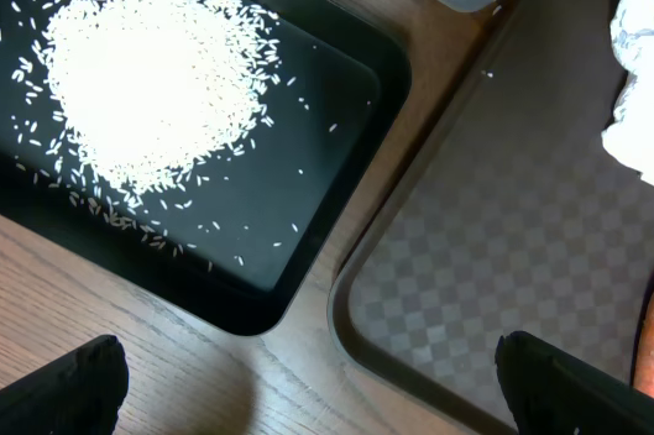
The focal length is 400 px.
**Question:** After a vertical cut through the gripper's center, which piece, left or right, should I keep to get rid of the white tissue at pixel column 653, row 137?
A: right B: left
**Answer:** B

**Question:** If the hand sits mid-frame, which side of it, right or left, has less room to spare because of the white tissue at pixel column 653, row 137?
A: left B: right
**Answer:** B

